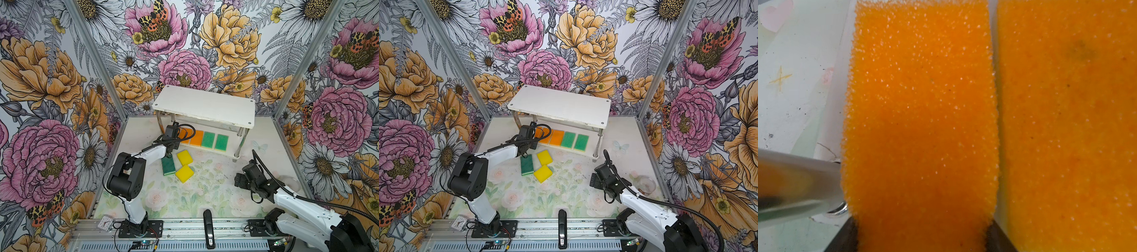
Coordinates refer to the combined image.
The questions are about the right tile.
How far do the fingertips need to slide left or right to match up with the orange sponge at pixel (x=921, y=115) (centimeters)? Just the number. Positive means right.
+0.1

In the wrist camera's image, what's the vertical gap between the orange sponge at pixel (x=921, y=115) and the gripper's pointing direction (centimeters)? Just the number. Use signs: + is up.
+3.8

